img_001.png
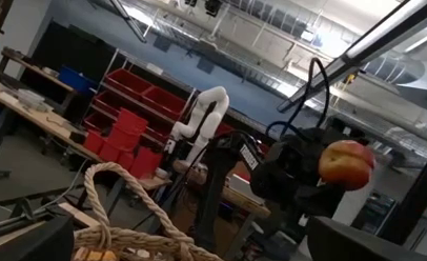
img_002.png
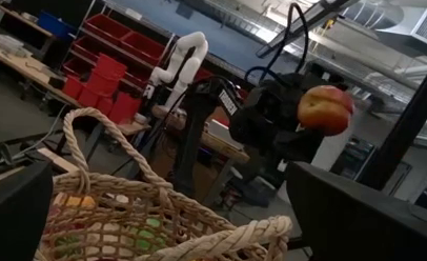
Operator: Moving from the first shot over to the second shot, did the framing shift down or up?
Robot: Down.
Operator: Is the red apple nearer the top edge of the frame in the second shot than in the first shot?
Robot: Yes.
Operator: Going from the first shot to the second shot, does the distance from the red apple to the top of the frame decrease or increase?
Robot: Decrease.
